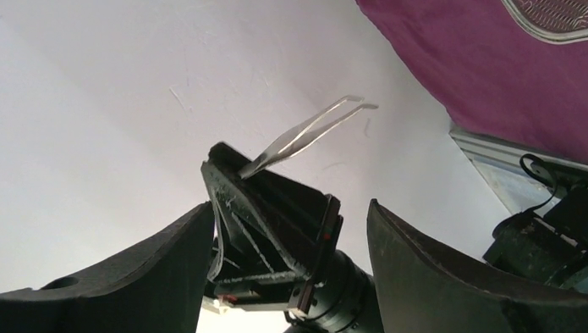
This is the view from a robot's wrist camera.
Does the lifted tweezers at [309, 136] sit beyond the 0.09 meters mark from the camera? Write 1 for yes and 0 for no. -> 1
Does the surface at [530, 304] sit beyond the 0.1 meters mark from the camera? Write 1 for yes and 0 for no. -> 0
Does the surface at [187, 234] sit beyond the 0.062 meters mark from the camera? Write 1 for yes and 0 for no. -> 1
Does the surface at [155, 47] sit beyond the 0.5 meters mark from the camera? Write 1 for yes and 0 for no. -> 1
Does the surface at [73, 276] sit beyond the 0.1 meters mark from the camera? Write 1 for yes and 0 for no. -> 0
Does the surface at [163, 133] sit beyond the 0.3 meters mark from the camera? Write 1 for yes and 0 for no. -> 1
